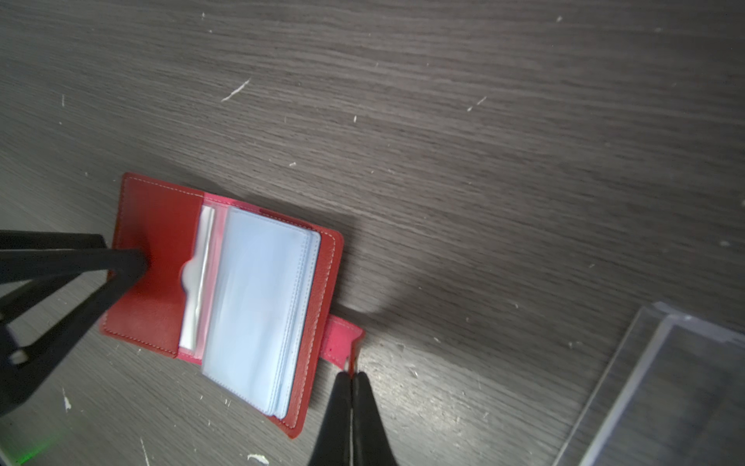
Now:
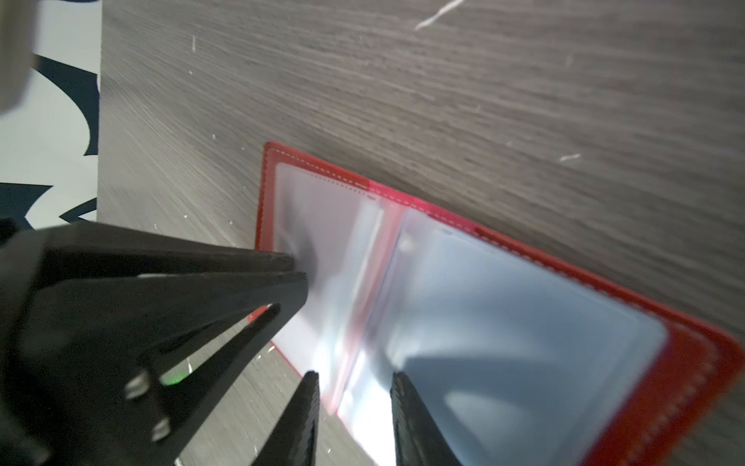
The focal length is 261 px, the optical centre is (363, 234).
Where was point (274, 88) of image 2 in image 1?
[137, 134]
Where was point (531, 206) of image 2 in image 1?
[283, 190]
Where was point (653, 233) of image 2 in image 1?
[324, 193]
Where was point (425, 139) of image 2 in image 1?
[233, 161]
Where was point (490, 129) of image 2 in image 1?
[261, 153]
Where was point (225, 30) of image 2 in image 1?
[94, 92]
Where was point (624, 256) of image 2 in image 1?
[318, 206]
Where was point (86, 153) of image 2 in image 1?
out of view
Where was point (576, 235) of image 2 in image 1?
[301, 200]
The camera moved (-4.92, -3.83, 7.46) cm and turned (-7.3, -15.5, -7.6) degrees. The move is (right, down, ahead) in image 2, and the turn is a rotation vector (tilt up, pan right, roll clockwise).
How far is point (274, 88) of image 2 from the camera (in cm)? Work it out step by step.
Match in image 1: (137, 134)
Lens distortion: small, but non-square pixels can throw off triangulation
Depth by eye ≈ 13.7 cm
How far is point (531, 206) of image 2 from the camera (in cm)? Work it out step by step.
Match in image 1: (283, 190)
Lens distortion: small
With the camera's turn undone = (283, 190) rotated by (7.3, 15.5, 7.6) degrees = (363, 152)
Parallax in x = 363 - 531 = -168 px
Pixels from centre = 363 - 363 = 0 px
Depth = (focal length × move right - pixels from centre × move ahead) / parallax = (261 × (-4.92) - 0 × 7.46) / (-168) = (-1284.12 - 0) / (-168) = -1284.12 / (-168) = 7.6 cm
